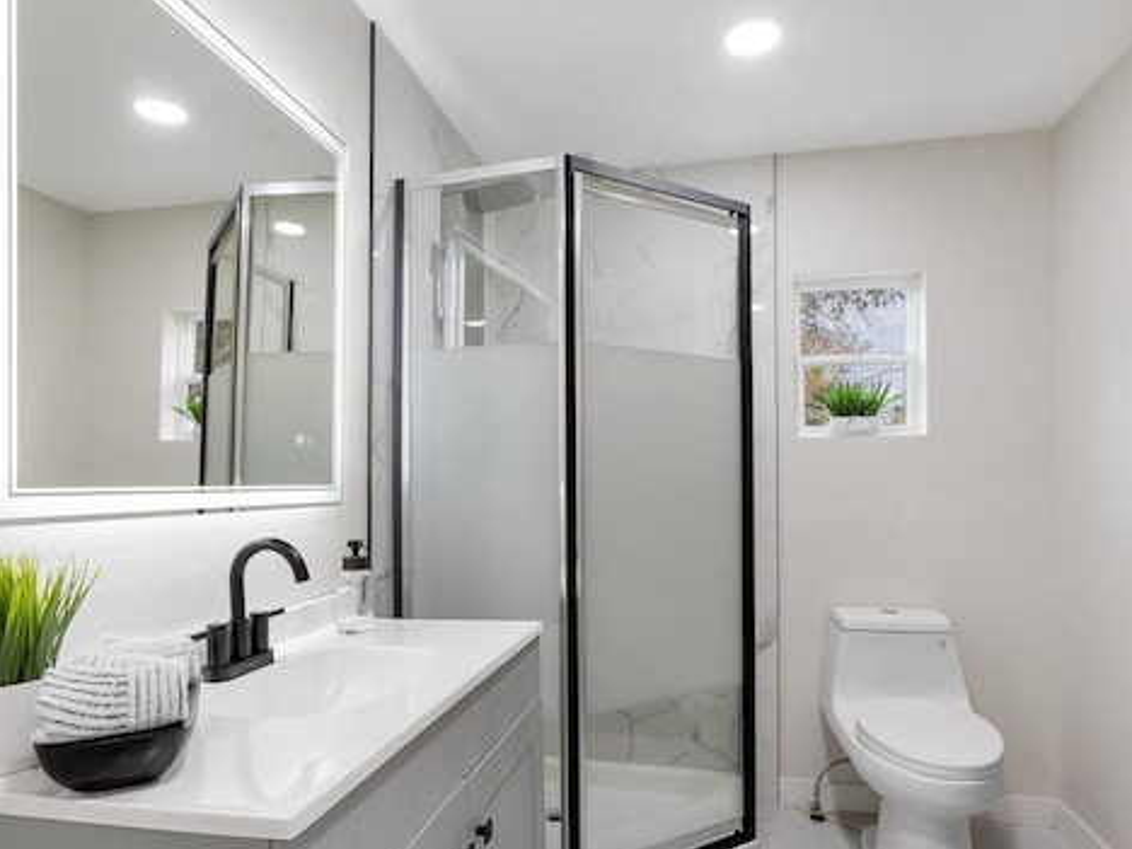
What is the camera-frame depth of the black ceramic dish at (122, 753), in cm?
71.8
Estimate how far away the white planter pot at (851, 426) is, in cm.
261.7
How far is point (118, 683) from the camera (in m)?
0.733
